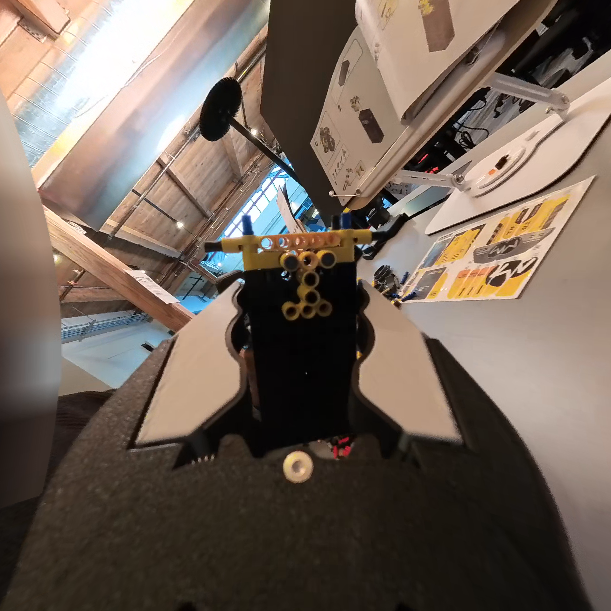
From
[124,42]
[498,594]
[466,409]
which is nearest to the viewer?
[498,594]

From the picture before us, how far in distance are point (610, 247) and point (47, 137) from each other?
2.620m

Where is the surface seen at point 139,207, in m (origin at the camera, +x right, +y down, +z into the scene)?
(-2.740, -1.612, 4.224)

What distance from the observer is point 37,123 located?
1591 millimetres

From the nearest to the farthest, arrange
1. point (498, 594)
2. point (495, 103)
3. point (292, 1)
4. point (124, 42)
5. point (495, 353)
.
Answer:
point (498, 594) → point (495, 353) → point (292, 1) → point (124, 42) → point (495, 103)

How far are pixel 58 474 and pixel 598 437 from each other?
19.2cm

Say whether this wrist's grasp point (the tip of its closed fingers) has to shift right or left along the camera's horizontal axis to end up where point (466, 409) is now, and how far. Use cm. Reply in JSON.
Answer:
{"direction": "right", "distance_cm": 4.2}

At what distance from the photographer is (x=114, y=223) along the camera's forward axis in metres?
3.769

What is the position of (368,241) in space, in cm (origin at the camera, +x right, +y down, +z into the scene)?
(3.1, -3.2, 12.7)

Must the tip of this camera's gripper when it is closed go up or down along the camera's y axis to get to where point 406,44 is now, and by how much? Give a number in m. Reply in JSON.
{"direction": "up", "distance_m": 0.213}

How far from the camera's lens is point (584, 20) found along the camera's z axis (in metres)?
1.231

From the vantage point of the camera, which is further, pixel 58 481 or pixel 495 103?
pixel 495 103

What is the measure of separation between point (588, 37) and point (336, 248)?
105.39 inches

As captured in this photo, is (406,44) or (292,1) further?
(292,1)

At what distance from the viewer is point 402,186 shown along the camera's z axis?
3.610 metres

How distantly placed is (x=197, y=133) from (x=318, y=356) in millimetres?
4507

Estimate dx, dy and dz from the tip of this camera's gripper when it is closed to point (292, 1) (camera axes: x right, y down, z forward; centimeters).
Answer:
(-1.7, -38.5, 18.4)

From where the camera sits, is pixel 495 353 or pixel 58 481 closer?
pixel 58 481

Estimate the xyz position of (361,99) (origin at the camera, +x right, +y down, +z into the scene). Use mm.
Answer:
(69, -256, 319)

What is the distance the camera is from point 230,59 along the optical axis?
240.9 centimetres

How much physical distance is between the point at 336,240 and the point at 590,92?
0.419 m

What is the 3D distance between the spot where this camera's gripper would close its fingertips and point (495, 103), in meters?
4.810

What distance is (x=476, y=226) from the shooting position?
1.060 ft

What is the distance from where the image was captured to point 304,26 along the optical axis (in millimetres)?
340

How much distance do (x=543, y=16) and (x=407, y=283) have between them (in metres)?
0.268

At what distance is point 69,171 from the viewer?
2.113m

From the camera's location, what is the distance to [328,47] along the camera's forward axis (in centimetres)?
32.5
